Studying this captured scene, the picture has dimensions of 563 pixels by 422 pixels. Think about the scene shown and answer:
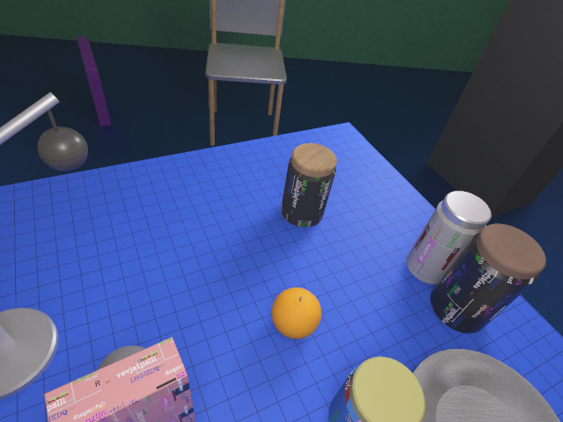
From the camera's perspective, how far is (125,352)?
0.39 m

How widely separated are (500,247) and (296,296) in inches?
9.92

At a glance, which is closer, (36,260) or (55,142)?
(55,142)

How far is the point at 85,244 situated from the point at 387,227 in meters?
0.49

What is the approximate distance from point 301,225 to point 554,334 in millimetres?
407

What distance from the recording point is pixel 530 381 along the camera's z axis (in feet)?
1.60

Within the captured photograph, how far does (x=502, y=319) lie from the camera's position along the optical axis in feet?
1.80

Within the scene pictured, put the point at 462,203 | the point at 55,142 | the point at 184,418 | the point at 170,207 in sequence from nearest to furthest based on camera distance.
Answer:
the point at 55,142, the point at 184,418, the point at 462,203, the point at 170,207

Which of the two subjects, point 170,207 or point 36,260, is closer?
point 36,260

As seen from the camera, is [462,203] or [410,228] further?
[410,228]

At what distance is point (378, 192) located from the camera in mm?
717

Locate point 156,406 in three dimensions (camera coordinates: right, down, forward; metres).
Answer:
(-0.097, 0.151, 0.285)

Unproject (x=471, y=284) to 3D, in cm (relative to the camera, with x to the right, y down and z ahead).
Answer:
(23.9, 9.2, 46.3)

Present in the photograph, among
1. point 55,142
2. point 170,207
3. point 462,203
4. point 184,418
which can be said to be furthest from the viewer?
point 170,207

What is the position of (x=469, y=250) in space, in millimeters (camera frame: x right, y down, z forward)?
(236, 49, 465)

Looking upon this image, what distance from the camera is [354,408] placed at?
0.35m

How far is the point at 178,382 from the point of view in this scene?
275 mm

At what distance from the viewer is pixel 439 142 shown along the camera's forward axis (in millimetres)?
2276

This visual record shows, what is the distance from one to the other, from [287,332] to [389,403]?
0.490ft

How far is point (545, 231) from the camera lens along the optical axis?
2090 millimetres

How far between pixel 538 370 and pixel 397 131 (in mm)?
2328

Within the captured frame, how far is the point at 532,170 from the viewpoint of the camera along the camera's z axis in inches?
74.15

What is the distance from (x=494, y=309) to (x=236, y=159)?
50.2 cm
